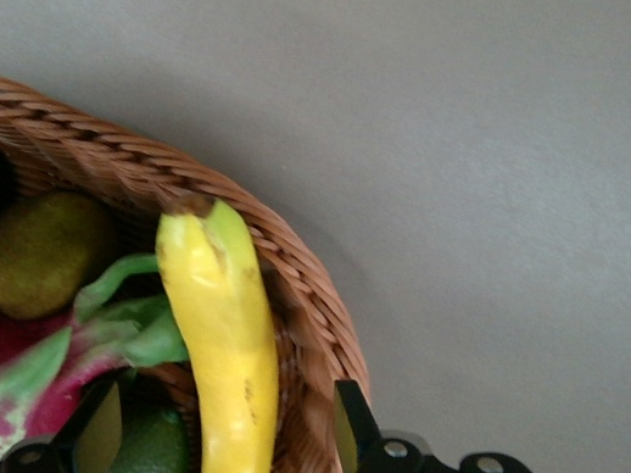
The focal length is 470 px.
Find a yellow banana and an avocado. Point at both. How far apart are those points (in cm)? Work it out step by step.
Yellow banana: pixel (224, 348), depth ≈ 18.6 cm
Avocado: pixel (139, 468), depth ≈ 22.0 cm
Difference in the image plane ≈ 7.8 cm
Depth difference = 22.0 − 18.6 = 3.4 cm
Total distance = √(difference in the image plane² + depth difference²) = √(7.8² + 3.4²) = 8.5 cm
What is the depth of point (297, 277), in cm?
19.2
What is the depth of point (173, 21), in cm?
24.7
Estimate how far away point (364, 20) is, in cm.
23.4
